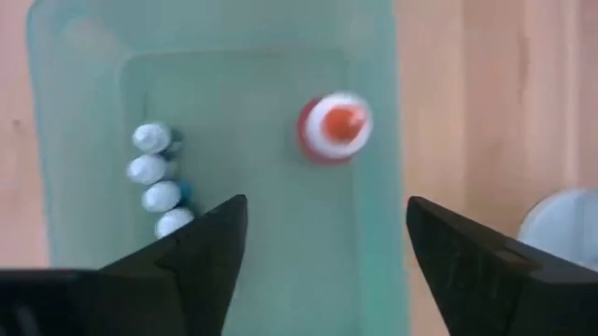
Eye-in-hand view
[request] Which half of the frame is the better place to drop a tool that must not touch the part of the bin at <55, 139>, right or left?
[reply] right
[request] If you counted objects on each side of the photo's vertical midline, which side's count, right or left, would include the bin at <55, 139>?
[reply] left
